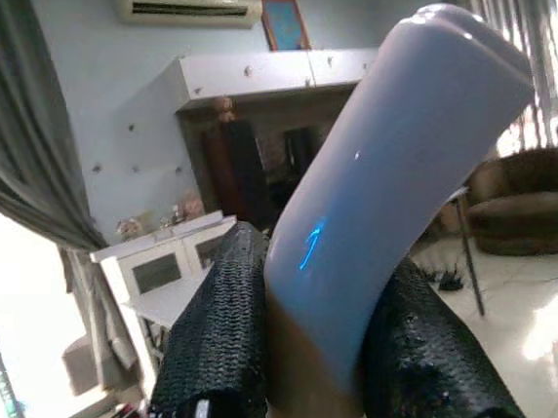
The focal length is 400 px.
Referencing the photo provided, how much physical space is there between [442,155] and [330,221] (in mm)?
21

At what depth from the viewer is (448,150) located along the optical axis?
0.065 metres

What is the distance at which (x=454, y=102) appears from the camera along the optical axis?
0.063 meters

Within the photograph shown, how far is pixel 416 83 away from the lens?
63 mm

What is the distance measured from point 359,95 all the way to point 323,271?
32 millimetres

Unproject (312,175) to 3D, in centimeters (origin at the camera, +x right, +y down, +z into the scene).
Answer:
(0.6, -0.6, 7.2)

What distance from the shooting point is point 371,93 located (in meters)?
0.068

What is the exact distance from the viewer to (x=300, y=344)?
0.069 m

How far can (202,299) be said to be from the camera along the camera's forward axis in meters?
0.066

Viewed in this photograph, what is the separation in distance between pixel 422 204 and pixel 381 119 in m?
0.016

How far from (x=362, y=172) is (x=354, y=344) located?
29mm

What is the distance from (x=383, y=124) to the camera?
0.212 feet

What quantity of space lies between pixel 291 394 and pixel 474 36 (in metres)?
0.069

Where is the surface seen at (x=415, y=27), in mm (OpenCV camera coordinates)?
(22, -30, 65)

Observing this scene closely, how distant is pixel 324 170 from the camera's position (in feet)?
0.228

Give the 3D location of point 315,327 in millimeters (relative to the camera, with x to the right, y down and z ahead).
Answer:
(6, 20, 67)

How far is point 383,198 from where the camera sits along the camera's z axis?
65 mm
